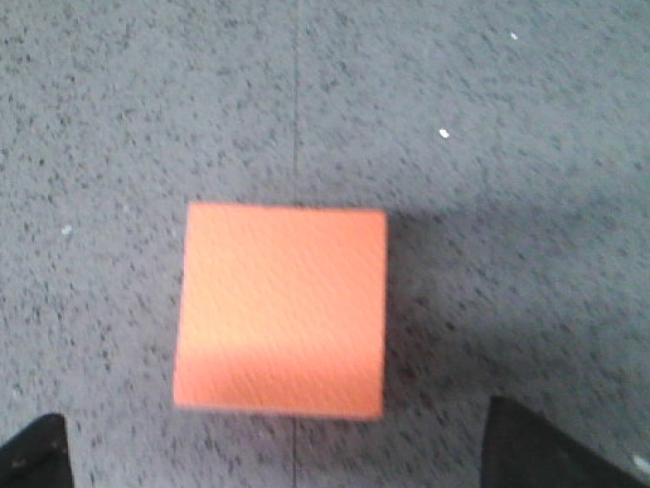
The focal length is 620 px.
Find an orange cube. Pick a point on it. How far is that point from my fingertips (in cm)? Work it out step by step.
Where the fingertips would meet: at (281, 452), depth ~ 11.7 cm
Orange cube: at (282, 337), depth ~ 18.0 cm
Ahead = object depth - fingertip depth = 18.0 - 11.7 = 6.3 cm
Right of the fingertips ~ 0.2 cm
Down from the fingertips ~ -1.6 cm
Distance = sqrt(ahead**2 + right**2 + down**2) = sqrt(6.3**2 + 0.2**2 + (-1.6)**2) = 6.5 cm
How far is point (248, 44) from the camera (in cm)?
27.2
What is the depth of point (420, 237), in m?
0.247
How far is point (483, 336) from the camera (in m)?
0.236
